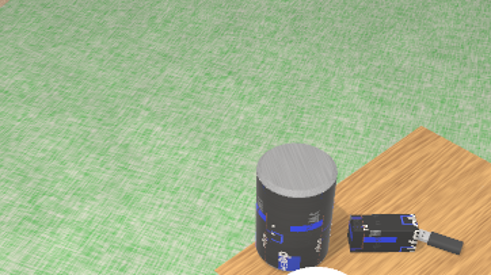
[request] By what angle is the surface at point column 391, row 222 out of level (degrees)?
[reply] 0 deg
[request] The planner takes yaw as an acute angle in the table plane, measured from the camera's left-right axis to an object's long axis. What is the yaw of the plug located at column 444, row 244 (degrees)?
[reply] 27 deg
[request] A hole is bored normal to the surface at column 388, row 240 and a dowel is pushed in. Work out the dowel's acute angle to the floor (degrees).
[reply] 0 deg
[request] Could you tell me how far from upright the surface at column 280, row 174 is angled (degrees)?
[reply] 90 deg
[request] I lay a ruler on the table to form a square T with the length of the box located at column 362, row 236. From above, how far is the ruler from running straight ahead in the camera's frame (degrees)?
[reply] 1 deg
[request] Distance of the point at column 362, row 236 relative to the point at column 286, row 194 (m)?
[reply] 0.117 m
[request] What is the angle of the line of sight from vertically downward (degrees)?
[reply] 51 deg
